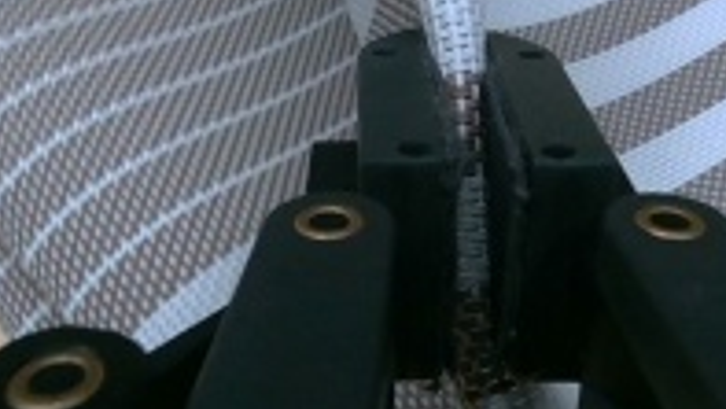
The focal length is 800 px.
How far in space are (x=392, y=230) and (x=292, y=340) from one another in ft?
0.06

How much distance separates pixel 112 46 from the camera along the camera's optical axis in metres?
0.17

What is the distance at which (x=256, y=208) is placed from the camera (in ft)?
0.52

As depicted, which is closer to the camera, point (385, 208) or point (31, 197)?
point (385, 208)

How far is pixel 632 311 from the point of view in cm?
7.1

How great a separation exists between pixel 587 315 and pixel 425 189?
2.3cm

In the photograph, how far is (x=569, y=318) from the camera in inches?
3.56

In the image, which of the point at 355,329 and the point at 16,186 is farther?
the point at 16,186

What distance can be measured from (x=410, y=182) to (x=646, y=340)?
0.03 m

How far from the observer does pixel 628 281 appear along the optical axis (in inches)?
2.84

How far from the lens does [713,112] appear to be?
17.4cm

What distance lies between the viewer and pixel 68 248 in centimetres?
15.4

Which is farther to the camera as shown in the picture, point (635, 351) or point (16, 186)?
point (16, 186)

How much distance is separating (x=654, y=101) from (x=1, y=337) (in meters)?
0.15

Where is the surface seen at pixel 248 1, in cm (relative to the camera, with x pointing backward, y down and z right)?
(-18.7, -4.8, -2.7)

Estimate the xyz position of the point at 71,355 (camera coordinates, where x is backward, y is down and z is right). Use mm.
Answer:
(-67, 12, -23)

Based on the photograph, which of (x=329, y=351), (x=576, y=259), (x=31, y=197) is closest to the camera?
(x=329, y=351)

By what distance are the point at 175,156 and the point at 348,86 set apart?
0.130 ft

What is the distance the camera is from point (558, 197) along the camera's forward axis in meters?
0.09

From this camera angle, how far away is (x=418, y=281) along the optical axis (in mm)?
89

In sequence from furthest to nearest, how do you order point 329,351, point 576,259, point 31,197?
point 31,197, point 576,259, point 329,351

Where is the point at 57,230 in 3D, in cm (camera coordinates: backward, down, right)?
(-15.5, 0.5, -5.8)

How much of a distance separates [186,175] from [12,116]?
38 millimetres
